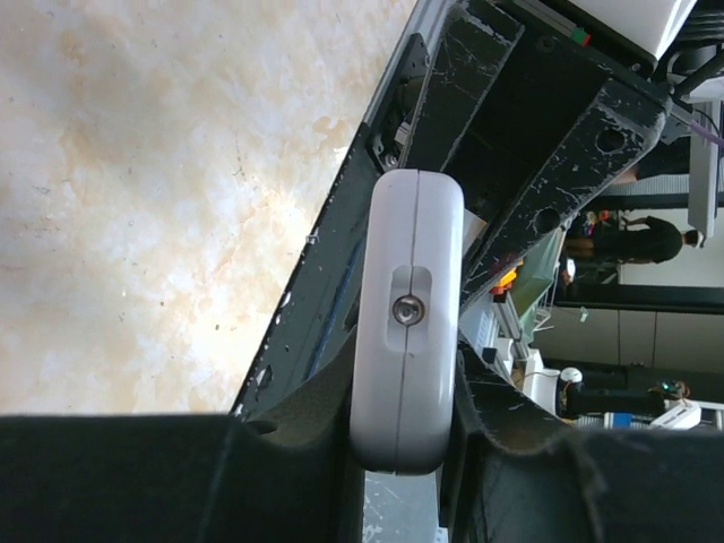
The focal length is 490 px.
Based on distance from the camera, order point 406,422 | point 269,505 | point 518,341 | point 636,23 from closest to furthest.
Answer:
point 269,505, point 406,422, point 636,23, point 518,341

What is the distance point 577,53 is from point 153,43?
247 millimetres

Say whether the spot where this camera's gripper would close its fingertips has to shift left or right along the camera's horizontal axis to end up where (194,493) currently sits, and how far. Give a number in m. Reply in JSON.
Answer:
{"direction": "left", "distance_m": 0.025}

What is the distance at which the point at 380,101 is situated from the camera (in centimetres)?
52.4

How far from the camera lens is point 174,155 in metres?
0.306

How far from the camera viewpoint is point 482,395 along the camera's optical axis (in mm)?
90

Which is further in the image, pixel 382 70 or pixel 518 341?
pixel 518 341

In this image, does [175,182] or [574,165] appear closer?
[574,165]

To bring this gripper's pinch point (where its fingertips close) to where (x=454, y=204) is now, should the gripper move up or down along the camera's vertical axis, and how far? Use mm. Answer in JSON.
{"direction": "up", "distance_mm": 32}

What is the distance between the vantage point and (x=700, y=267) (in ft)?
11.632

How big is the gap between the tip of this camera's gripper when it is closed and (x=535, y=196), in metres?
0.063

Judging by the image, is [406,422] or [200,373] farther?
[200,373]

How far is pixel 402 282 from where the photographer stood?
82 millimetres

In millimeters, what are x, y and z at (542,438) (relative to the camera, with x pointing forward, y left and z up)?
(67, -26, -24)

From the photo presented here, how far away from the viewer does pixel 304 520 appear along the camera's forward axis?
0.190 ft

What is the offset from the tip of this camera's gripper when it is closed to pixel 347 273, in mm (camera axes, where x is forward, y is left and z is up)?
(327, 27, 18)

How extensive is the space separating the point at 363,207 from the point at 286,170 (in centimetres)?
11.7

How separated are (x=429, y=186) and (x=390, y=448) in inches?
1.80

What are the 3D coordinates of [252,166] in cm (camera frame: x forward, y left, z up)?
(36.3, 7.8, 7.6)

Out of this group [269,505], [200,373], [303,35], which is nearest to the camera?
[269,505]

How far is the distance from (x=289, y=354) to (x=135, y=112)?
20.8 cm

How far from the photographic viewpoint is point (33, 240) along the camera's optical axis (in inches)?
9.49

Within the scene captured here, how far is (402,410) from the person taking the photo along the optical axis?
80 mm

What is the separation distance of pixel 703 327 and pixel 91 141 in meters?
4.223

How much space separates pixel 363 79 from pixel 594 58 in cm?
38.5

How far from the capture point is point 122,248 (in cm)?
27.9

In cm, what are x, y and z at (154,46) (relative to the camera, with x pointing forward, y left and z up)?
(29.2, 11.8, 12.9)
